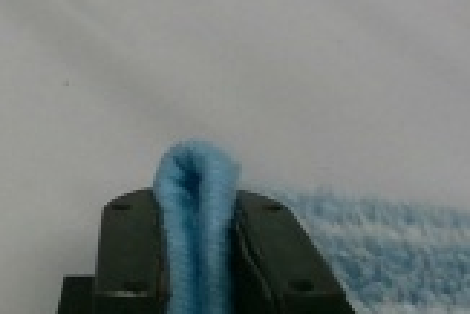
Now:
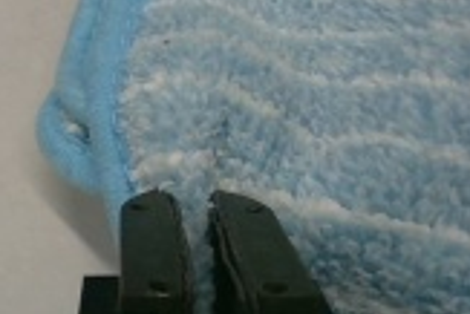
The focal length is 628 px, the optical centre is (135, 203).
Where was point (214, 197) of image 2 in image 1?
moved
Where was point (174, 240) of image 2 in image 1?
on the gripper
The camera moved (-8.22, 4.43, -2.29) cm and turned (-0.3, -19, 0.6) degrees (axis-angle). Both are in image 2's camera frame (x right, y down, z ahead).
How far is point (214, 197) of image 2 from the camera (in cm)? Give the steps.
In image 1: it moved, so can't triangulate
Depth ≈ 11.0 cm
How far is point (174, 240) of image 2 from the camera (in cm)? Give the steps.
In image 1: it moves with the camera, so can't triangulate
Depth ≈ 8.9 cm
